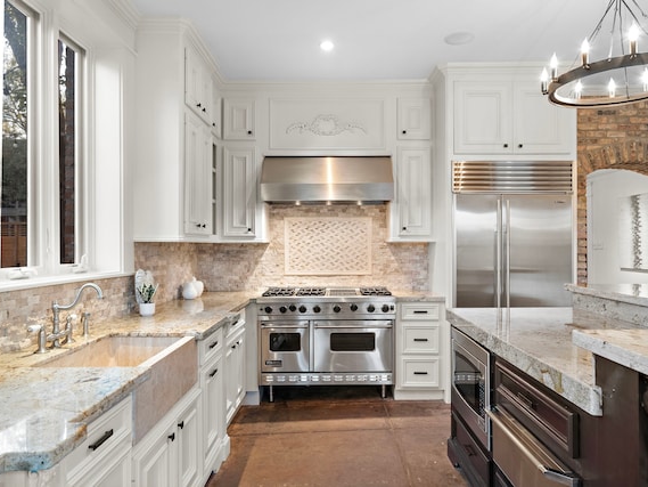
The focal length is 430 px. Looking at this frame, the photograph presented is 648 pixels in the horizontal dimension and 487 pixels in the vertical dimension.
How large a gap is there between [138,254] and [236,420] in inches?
60.5

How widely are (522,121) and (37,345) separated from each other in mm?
3832

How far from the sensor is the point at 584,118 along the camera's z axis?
4.07 metres

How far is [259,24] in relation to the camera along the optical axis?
121 inches

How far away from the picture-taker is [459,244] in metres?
3.70

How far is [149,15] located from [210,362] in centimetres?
236

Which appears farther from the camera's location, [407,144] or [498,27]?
[407,144]

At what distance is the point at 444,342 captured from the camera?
3796 millimetres

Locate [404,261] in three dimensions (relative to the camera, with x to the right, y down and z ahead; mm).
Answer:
(838, 188, 4416)

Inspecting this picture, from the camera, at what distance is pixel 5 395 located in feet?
4.51

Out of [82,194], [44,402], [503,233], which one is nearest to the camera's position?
[44,402]

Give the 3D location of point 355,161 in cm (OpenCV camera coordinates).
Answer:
(31, -78, 408)

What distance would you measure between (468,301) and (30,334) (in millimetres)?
3105

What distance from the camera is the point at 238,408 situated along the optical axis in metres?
3.65

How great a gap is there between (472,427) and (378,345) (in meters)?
1.55

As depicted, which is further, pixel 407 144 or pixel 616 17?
pixel 407 144

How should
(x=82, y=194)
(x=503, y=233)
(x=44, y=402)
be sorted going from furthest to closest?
(x=503, y=233)
(x=82, y=194)
(x=44, y=402)

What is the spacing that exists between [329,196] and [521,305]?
6.32 ft

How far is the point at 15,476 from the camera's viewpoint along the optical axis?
102 cm

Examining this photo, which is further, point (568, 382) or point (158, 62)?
point (158, 62)

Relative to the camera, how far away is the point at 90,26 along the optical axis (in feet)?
8.68

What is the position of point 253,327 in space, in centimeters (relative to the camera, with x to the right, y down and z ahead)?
(-62, 75, 382)

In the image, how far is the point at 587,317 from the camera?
7.61 feet
